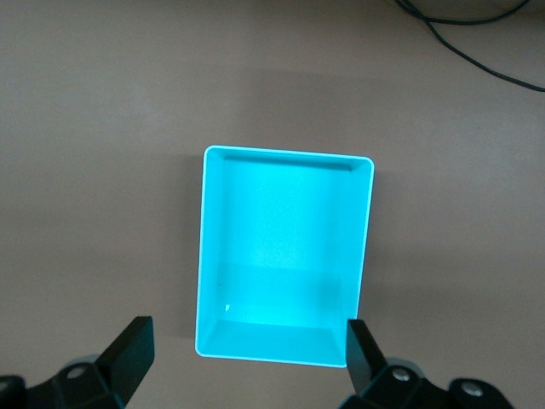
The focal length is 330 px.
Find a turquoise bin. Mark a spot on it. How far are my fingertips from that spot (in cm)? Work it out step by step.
Where the fingertips would meet: pixel (252, 325), depth ~ 16.4 cm
Turquoise bin: pixel (284, 213), depth ~ 57.8 cm
Ahead = object depth - fingertip depth = 57.8 - 16.4 = 41.4 cm
Right of the fingertips ~ 2.9 cm
Down from the fingertips ~ -4.6 cm
Straight-line distance = sqrt(ahead**2 + right**2 + down**2) = sqrt(41.4**2 + 2.9**2 + (-4.6)**2) = 41.8 cm
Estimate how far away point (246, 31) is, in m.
0.55
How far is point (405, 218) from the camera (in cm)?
57.5
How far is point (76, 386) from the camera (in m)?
0.10
